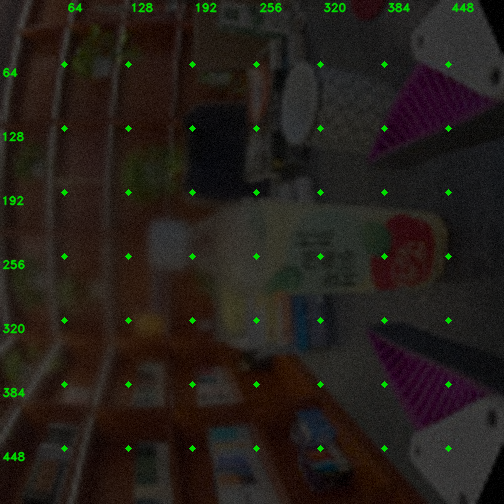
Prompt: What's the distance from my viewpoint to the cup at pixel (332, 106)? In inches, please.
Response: About 10.5 inches.

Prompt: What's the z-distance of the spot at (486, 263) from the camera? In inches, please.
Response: It's roughly 8.0 inches from the lens.

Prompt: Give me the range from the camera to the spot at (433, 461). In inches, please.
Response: Somewhere near 3.1 inches.

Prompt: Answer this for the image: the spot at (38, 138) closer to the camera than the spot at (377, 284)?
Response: no

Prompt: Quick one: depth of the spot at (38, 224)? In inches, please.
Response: It's about 90.6 inches away.

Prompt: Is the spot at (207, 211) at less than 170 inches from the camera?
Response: yes

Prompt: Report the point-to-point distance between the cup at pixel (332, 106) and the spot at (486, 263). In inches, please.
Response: ~6.7 inches

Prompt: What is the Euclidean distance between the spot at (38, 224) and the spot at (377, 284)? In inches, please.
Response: Best guess: 105.7 inches.

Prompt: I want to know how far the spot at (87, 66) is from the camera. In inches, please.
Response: 78.3 inches, roughly.

